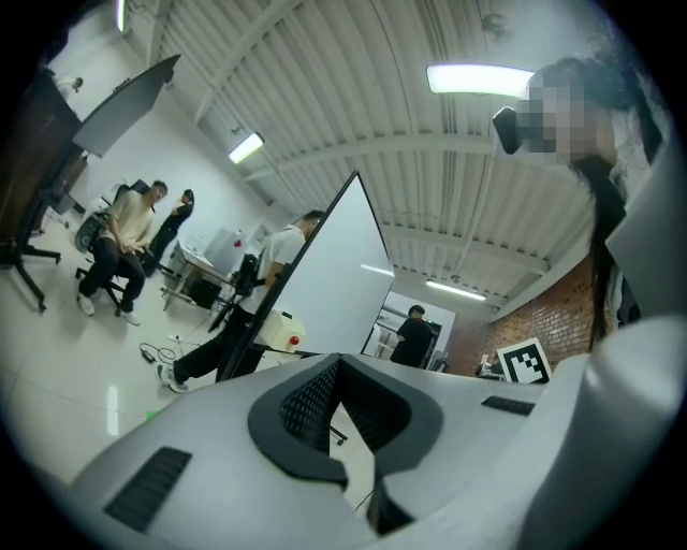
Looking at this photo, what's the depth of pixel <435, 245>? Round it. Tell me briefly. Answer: I'd estimate 2.7 m.
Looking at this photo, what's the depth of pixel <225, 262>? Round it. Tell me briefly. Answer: I'd estimate 3.2 m.
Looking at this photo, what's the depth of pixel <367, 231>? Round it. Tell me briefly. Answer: I'd estimate 1.0 m.
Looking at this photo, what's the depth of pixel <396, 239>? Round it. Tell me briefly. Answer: I'd estimate 3.2 m.
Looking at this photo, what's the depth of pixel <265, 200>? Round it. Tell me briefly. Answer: I'd estimate 4.1 m.
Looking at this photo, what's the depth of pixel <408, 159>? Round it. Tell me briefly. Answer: I'd estimate 1.7 m.
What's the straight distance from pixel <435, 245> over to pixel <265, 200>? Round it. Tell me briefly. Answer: Close to 4.4 m.
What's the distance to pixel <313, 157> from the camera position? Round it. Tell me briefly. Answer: 2.2 m, roughly.
